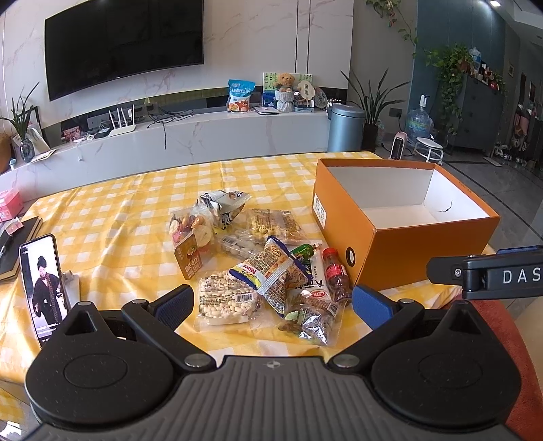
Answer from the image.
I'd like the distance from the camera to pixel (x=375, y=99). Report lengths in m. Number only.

1.84

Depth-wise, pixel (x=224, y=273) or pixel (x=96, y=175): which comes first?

pixel (x=224, y=273)

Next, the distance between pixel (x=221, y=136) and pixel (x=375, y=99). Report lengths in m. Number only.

1.34

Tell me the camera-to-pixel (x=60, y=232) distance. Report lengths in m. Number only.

0.43

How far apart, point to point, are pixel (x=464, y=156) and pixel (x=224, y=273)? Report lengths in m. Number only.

3.05

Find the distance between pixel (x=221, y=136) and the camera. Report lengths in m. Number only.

1.61

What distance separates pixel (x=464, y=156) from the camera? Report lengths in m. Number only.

2.21

